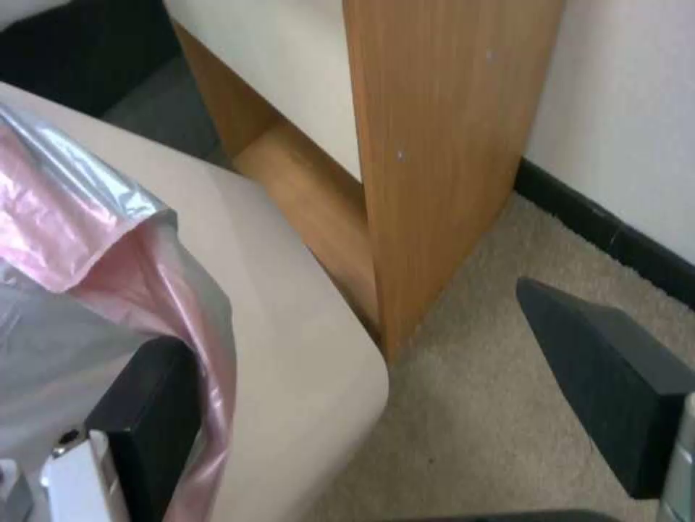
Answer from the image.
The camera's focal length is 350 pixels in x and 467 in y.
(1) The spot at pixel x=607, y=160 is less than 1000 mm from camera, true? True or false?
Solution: true
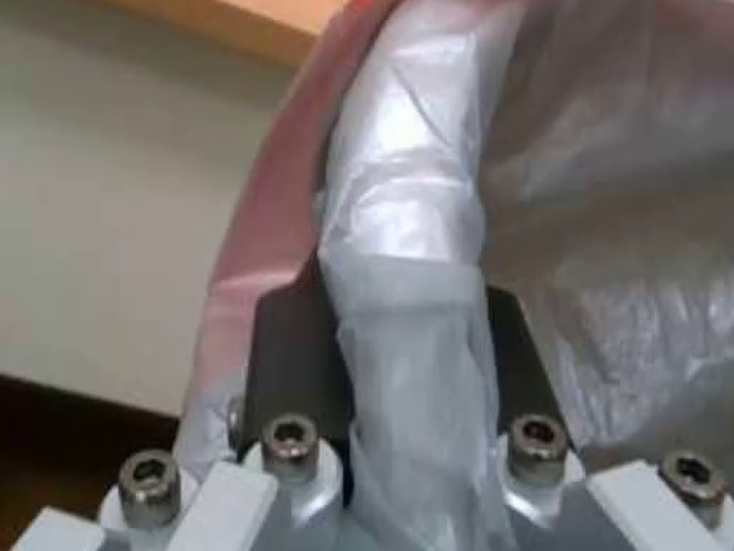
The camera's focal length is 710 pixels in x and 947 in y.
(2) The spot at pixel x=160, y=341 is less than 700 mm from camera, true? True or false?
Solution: true
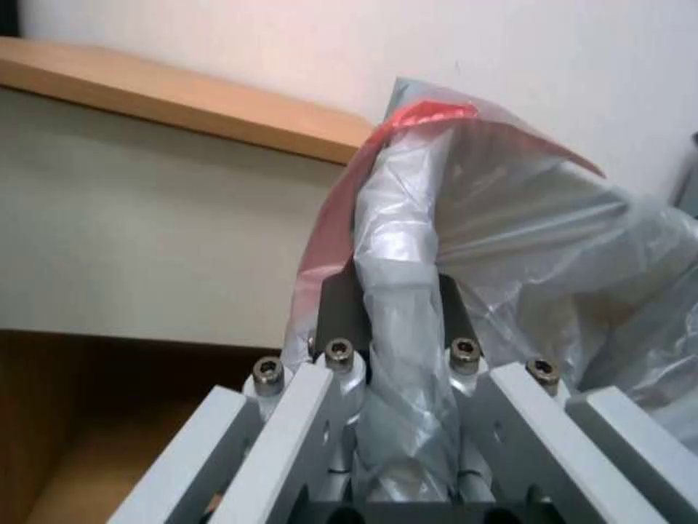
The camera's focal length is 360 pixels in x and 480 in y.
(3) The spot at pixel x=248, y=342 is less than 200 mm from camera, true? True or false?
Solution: false
